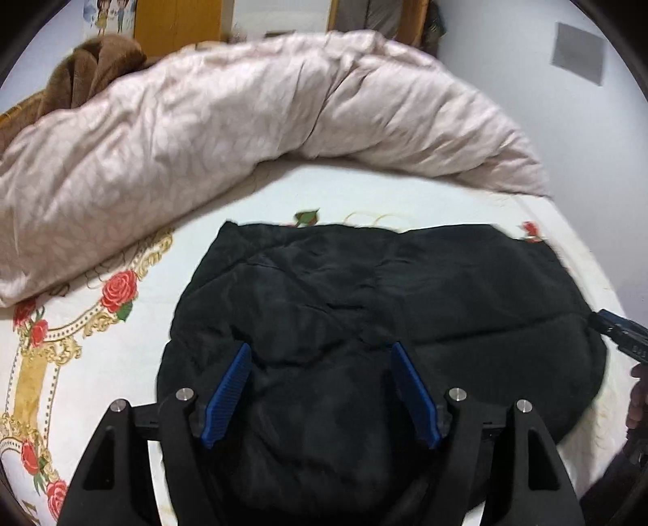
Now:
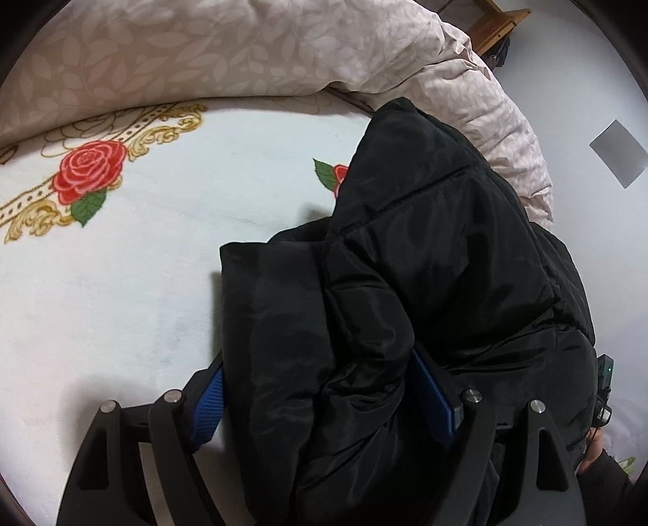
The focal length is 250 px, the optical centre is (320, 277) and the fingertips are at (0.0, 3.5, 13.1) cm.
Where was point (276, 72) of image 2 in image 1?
[204, 184]
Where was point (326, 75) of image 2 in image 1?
[237, 168]
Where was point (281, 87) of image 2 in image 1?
[217, 188]
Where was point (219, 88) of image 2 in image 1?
[175, 213]
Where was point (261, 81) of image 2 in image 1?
[199, 195]
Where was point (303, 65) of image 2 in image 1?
[217, 172]
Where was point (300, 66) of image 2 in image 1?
[216, 173]
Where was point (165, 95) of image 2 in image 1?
[146, 231]
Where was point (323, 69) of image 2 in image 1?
[232, 166]
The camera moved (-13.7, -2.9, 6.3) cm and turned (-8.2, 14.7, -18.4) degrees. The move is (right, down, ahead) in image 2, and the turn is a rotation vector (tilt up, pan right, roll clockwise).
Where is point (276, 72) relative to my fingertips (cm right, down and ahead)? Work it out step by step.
Match in image 1: (204, 184)
Lens distortion: too large to triangulate
Depth: about 17.6 cm
Right of the camera: about -4.2 cm
Down from the camera: about -19.8 cm
From the fingertips = (right, down, depth) - fingertips = (-4.2, -19.8, 17.6) - (0.0, 3.5, 13.1) = (-4.2, -23.3, 4.5) cm
Between the fingers? no
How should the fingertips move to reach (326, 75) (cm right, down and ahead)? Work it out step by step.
Match in image 1: (237, 168)
Lens distortion: too large to triangulate
Depth: about 20.5 cm
Right of the camera: about 0.6 cm
Down from the camera: about -22.1 cm
From the fingertips = (right, down, depth) - fingertips = (0.6, -22.1, 20.5) - (0.0, 3.5, 13.1) = (0.6, -25.6, 7.4) cm
Between the fingers? no
